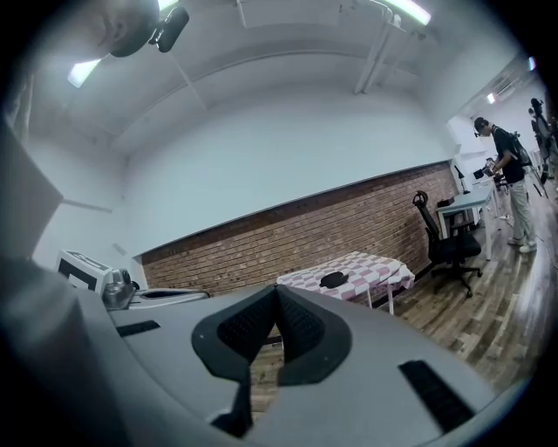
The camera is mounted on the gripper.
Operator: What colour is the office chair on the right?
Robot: The office chair is black.
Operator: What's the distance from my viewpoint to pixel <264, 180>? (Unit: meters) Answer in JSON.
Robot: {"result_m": 1.2}
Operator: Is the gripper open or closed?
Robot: The gripper looks closed or nearly closed, with its two dark fingers coming together at the tips.
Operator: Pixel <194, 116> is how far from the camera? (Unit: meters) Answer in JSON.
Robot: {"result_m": 1.3}
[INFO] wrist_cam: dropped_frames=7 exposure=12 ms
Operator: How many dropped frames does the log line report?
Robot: The log line reports 7 dropped frames.
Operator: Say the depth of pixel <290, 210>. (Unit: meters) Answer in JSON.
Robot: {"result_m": 1.3}
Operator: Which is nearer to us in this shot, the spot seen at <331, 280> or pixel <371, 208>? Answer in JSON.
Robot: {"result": "spot seen at <331, 280>"}
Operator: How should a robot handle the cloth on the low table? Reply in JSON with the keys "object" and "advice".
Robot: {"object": "checked tablecloth", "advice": "Clear anything resting on it first, then pinch an edge and lift it slowly so it doesn't snag."}
